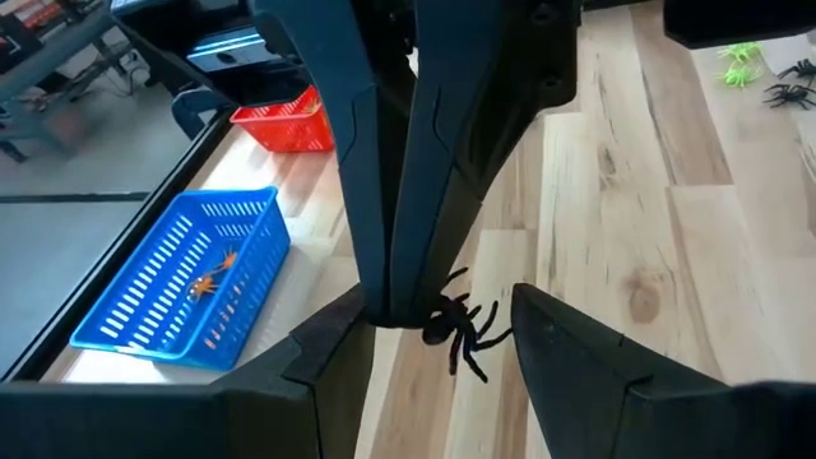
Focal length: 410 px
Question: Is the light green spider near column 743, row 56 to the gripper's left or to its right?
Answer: Relative to the gripper, the light green spider near column 743, row 56 is on the right.

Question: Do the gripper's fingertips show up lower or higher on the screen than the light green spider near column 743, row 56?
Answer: In the picture, the gripper's fingertips appear lower than the light green spider near column 743, row 56.

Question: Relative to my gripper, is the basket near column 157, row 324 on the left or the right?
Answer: Relative to the gripper, the basket near column 157, row 324 is on the left.

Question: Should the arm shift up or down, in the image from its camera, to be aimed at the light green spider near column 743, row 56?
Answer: In the wrist camera image, pointing straight at the light green spider near column 743, row 56 requires the gripper to move up.

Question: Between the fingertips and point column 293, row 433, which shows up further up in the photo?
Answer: The fingertips are further up in the photo.

